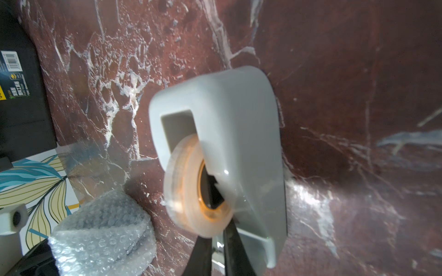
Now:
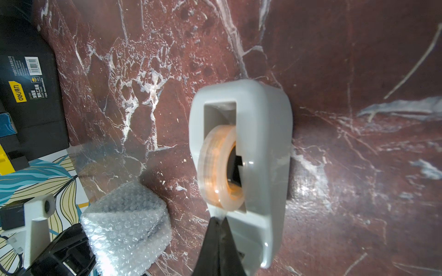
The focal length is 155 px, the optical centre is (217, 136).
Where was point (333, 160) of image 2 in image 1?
[341, 197]
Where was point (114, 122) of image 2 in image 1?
[96, 126]
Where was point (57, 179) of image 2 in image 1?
[46, 180]
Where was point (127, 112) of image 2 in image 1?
[108, 116]
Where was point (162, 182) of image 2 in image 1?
[146, 194]
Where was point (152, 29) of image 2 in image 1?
[128, 23]
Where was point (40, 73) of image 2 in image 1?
[20, 69]
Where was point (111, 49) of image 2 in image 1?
[88, 46]
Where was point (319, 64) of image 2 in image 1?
[328, 74]
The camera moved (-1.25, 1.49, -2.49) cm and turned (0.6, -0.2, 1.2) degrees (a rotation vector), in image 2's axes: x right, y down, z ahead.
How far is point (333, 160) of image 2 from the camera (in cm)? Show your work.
In image 1: (341, 197)
Lens distortion: small
Corrected for the turn = (341, 197) rotated by (-0.6, 0.2, -1.2) degrees = (344, 196)
Shift in y = 196 - 160 = 36 px
Pixels from centre = 196 - 136 = 60 px
Depth = (focal length * move down - pixels from centre * move ahead) / shift = (155 * 1.49 - 60 * (-2.49)) / 36 = (230.95 - (-149.4)) / 36 = 380.35 / 36 = 10.6 cm
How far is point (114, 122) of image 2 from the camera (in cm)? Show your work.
In image 1: (96, 126)
Lens distortion: small
Corrected for the turn = (96, 126) rotated by (-0.6, 0.2, -1.2) degrees = (97, 130)
Shift in x = 97 - 114 = -17 px
Pixels from centre = 97 - 217 = -120 px
Depth = (focal length * move right - pixels from centre * move ahead) / shift = (155 * (-1.25) - (-120) * (-2.49)) / (-17) = (-193.75 - 298.8) / (-17) = -492.55 / (-17) = 29.0 cm
